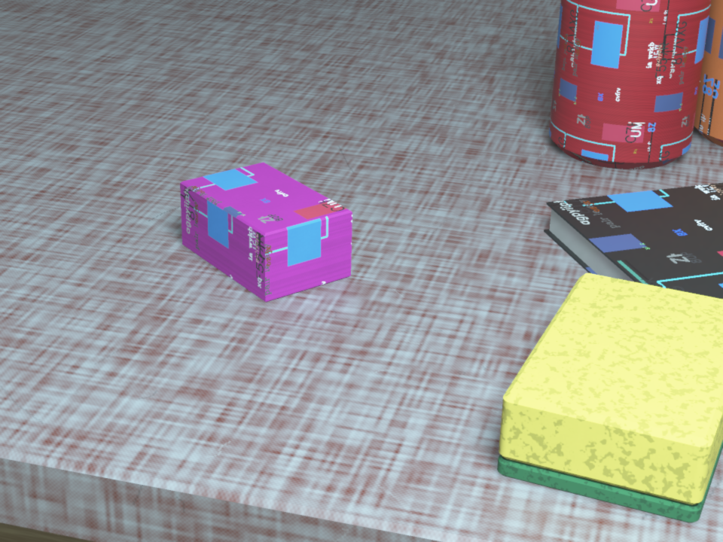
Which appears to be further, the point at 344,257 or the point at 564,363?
the point at 344,257

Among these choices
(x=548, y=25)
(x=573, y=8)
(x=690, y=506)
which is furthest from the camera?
(x=548, y=25)

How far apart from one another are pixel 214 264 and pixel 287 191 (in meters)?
0.043

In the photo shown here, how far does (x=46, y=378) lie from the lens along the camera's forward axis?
0.472 metres

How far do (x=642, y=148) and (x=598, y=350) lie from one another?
24.2cm

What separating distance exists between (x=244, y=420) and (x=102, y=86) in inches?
14.46

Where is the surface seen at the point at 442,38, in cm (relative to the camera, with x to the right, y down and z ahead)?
(5.3, -15.2, 87.3)

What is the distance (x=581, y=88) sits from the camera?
2.151 ft

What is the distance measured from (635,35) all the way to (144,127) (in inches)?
10.11

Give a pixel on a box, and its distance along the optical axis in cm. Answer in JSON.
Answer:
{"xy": [266, 230], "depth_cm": 51.8}

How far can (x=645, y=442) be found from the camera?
398 mm

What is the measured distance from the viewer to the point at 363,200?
0.624 metres

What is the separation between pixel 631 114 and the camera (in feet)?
2.131

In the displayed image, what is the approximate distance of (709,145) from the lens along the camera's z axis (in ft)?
2.304

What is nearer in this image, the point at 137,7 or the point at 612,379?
the point at 612,379

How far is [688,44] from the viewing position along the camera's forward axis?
642 mm

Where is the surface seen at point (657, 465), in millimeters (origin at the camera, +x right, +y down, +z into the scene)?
(88, 58, 400)

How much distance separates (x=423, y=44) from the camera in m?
0.858
